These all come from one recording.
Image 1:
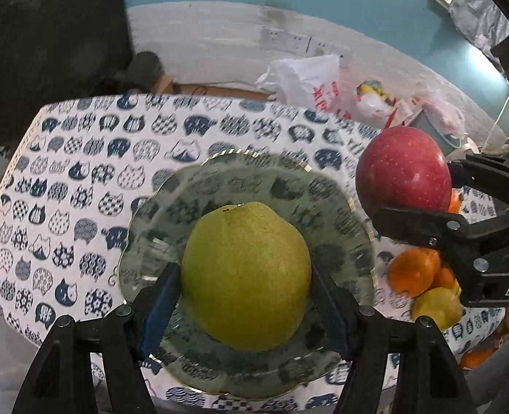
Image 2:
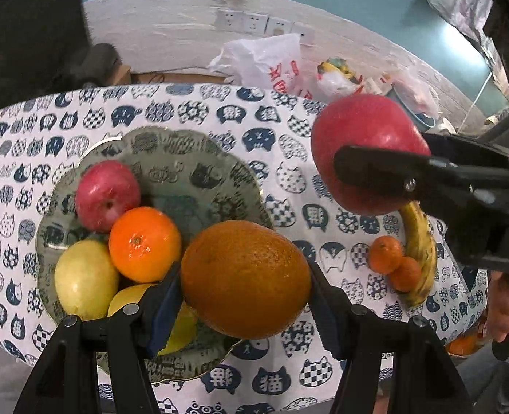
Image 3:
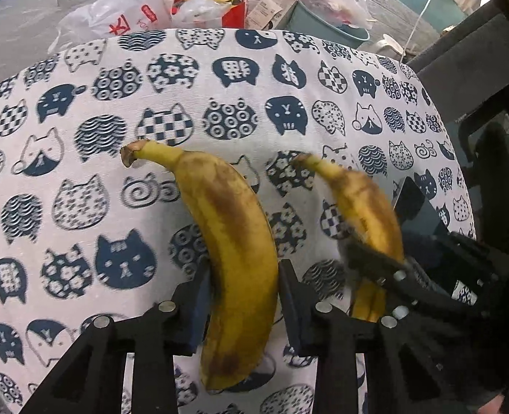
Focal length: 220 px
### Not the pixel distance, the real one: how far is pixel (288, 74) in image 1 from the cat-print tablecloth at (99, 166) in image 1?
Approximately 59.9 cm.

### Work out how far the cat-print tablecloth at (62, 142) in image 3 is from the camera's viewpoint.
Approximately 11.0 cm.

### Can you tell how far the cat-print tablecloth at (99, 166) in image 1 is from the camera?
Approximately 27.0 cm.

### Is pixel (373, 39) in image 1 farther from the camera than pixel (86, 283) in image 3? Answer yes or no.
Yes.

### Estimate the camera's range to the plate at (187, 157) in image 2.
Approximately 23.8 cm.

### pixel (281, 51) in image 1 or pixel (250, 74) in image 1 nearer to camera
Pixel (281, 51) in image 1.

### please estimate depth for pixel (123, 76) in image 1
Approximately 56.6 cm.

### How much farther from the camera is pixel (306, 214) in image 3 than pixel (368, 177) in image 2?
8.0 cm.

